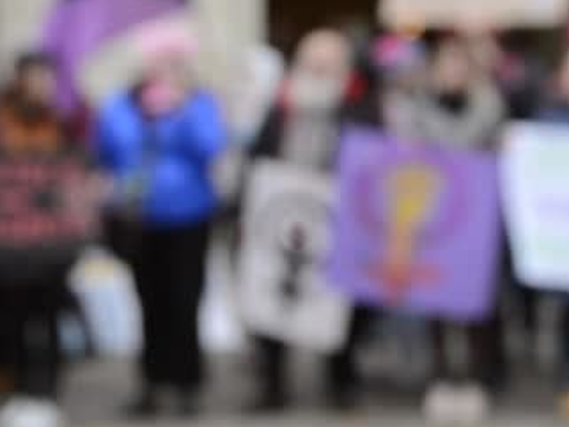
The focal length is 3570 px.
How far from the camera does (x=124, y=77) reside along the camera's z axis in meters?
16.4

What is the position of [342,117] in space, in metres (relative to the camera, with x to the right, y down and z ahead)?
(0.24, -0.39, 14.63)

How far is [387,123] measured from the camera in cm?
1462

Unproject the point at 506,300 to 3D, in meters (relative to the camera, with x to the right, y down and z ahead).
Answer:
(1.00, 0.39, 16.14)

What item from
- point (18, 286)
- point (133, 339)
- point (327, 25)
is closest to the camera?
point (18, 286)

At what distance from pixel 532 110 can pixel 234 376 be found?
7.57 feet

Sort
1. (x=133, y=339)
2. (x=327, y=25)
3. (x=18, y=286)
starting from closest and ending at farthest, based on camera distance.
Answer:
(x=18, y=286) < (x=133, y=339) < (x=327, y=25)

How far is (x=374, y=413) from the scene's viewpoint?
48.7 feet

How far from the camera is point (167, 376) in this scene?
48.5 feet

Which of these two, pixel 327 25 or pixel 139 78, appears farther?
pixel 327 25

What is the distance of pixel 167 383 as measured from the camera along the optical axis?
583 inches

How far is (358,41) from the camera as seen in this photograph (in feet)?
54.2

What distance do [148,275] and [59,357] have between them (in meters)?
0.68

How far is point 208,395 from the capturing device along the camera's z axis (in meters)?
15.5

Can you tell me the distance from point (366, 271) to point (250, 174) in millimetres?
691

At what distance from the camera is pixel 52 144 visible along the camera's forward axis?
14.5 meters

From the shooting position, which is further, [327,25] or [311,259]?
[327,25]

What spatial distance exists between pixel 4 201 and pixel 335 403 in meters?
1.67

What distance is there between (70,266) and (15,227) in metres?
0.27

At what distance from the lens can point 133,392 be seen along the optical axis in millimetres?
15760

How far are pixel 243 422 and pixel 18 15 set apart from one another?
9909 mm

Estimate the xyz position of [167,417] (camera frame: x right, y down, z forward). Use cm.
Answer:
(-48, 84, 1474)
